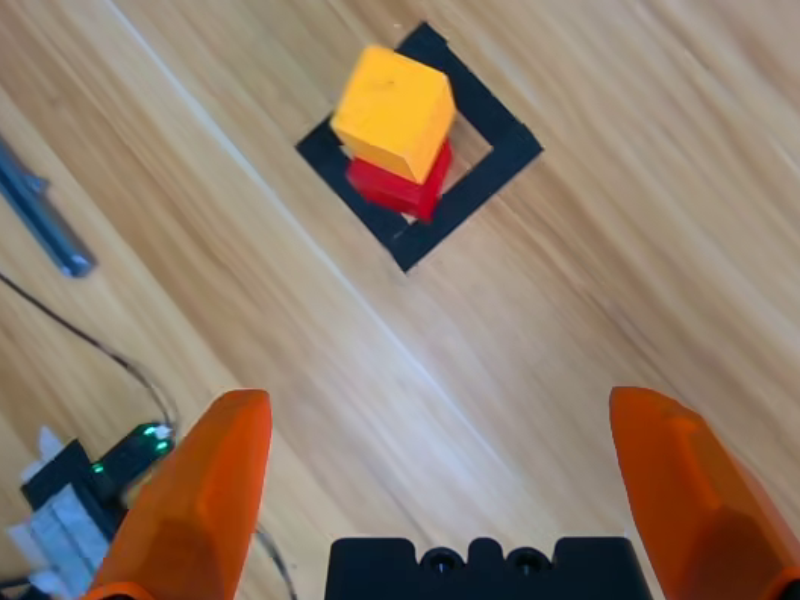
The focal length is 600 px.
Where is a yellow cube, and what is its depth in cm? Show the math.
Pixel: (393, 117)
Edge pixels: (345, 91), (446, 135)
Size in pixels = √((446 − 345)² + (135 − 91)²) = 110 px
Physical size ≈ 5.2 cm
Distance = focal length × physical size / size in pixels = 600 × 5.2 / 110 = 28.4 cm
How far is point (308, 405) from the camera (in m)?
0.352
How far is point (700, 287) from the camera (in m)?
0.313
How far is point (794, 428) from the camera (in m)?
0.306
